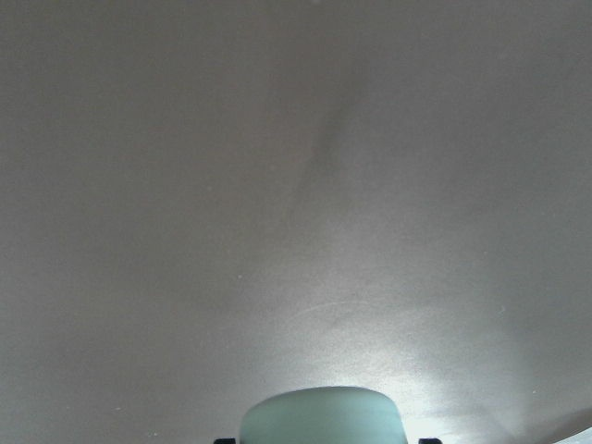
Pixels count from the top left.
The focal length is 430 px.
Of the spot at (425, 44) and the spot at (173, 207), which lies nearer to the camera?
In this photo, of the spot at (425, 44) and the spot at (173, 207), the one closer to the camera is the spot at (425, 44).
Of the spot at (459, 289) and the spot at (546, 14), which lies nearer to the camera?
In this photo, of the spot at (459, 289) and the spot at (546, 14), the one closer to the camera is the spot at (546, 14).
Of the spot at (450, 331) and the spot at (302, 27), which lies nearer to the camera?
In this photo, of the spot at (450, 331) and the spot at (302, 27), the one closer to the camera is the spot at (302, 27).
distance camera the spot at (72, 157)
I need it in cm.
From the viewpoint of this photo, the spot at (72, 157) is 11.7 cm away.
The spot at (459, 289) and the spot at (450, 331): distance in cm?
In the real scene, the spot at (459, 289) and the spot at (450, 331) are separated by 4.9 cm, point to point.
